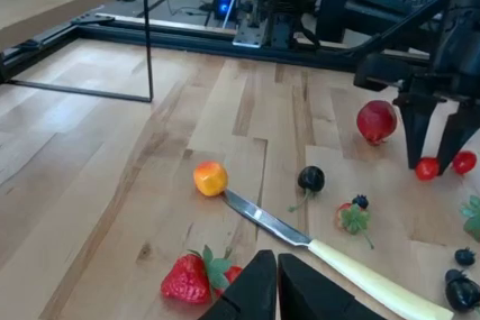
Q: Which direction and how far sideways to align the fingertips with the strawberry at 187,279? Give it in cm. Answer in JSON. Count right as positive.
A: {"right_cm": -4.7}
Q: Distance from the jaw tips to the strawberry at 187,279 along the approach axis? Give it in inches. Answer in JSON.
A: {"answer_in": 4.2}
